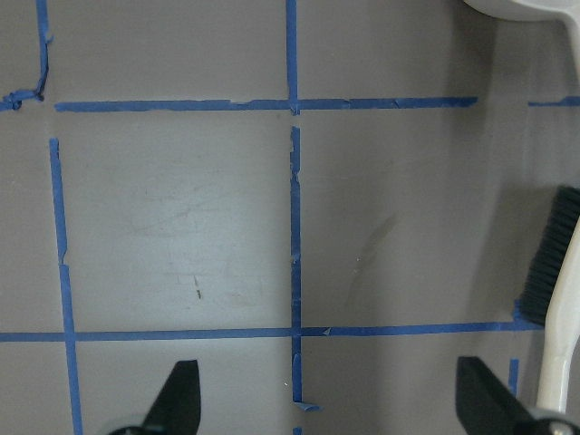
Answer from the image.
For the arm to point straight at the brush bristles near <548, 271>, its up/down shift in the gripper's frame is 3 centimetres down.
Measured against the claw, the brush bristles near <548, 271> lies right.
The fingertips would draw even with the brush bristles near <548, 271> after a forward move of 29 centimetres.
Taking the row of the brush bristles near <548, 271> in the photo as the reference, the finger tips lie below it.
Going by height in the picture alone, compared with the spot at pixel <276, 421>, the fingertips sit higher.
